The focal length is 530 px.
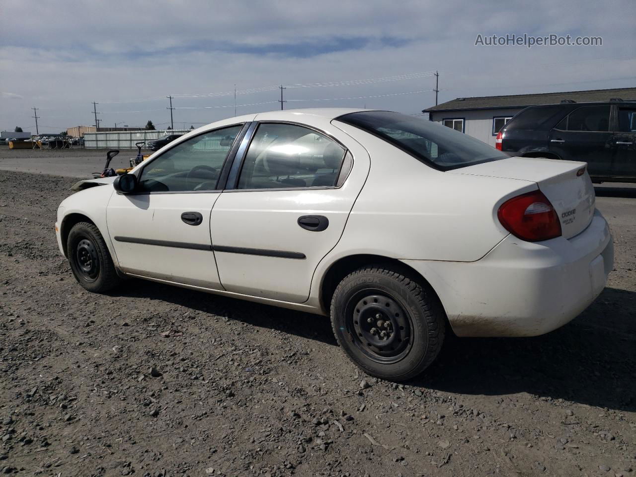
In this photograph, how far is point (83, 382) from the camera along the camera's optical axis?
10.3 ft

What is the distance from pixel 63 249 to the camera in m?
4.98

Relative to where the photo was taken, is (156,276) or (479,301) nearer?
(479,301)

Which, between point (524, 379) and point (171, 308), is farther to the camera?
point (171, 308)

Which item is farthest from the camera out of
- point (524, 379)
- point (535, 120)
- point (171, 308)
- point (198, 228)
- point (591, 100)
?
point (591, 100)

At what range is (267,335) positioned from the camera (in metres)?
3.81

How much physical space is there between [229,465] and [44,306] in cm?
285

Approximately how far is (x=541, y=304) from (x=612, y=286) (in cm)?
242

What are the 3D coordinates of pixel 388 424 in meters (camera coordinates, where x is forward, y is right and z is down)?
(2.68, 0.35, 0.93)

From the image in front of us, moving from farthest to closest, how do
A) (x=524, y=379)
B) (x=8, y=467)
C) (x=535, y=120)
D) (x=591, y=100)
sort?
(x=591, y=100)
(x=535, y=120)
(x=524, y=379)
(x=8, y=467)

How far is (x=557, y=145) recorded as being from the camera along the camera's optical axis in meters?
10.1

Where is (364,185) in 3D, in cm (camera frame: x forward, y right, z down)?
(306, 27, -31)

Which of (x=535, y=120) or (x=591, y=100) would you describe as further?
(x=591, y=100)

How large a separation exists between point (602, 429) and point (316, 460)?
1.38 meters

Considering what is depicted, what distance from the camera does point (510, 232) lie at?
102 inches

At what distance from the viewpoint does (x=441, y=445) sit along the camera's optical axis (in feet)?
8.14

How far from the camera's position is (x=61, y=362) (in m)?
3.40

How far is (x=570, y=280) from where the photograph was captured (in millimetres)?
2664

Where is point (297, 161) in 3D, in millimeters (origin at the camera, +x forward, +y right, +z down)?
(3453, -130, -496)

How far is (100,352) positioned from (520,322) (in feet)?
8.63

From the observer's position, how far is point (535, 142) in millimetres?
10188

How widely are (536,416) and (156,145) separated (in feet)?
18.5

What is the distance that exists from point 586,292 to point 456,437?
3.36ft
